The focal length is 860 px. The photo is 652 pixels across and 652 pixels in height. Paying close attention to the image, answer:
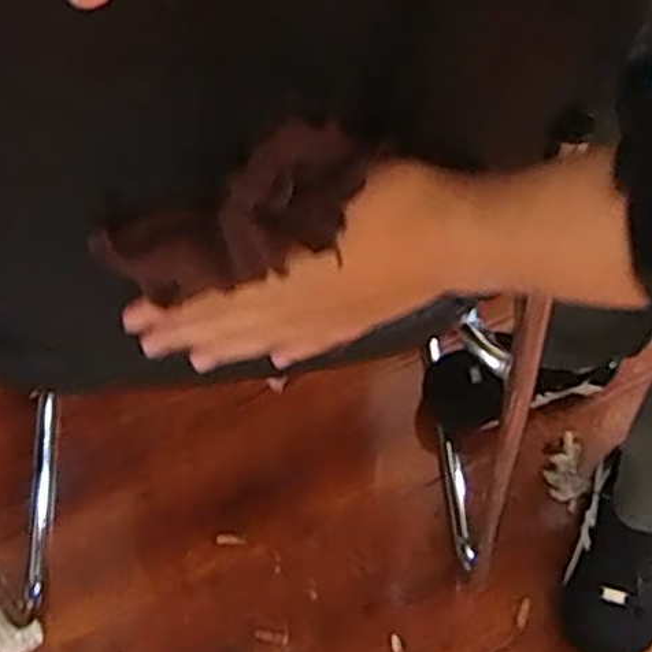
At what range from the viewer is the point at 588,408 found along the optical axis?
94.2 centimetres

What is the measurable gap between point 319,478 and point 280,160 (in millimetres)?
672

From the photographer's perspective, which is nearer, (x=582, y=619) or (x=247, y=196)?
(x=247, y=196)

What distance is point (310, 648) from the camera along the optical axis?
33.25 inches

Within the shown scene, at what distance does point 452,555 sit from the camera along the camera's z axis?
894 millimetres

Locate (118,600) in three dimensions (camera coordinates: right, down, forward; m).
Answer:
(-0.215, 0.285, 0.870)

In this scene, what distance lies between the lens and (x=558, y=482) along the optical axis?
3.010 feet

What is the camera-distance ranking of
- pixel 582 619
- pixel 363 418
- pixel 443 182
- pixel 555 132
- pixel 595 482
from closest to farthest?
pixel 443 182
pixel 555 132
pixel 582 619
pixel 595 482
pixel 363 418

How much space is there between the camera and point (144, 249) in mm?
339

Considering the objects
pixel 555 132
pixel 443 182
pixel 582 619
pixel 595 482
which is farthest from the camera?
pixel 595 482

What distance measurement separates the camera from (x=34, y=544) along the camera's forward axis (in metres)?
0.892

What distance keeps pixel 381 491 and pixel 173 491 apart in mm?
229

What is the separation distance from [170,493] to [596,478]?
1.481ft

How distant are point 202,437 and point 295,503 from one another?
0.130 meters

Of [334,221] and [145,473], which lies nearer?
[334,221]

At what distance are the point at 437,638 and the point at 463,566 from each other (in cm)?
7.8

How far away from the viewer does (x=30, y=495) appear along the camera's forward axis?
934 mm

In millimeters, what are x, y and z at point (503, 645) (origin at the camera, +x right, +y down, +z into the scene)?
(174, 315, 844)

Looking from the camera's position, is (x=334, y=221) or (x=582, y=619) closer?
(x=334, y=221)

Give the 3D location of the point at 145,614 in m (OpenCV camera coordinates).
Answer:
(-0.185, 0.297, 0.863)

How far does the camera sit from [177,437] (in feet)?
3.164

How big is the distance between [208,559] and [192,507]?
0.207 feet

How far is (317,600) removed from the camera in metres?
0.873
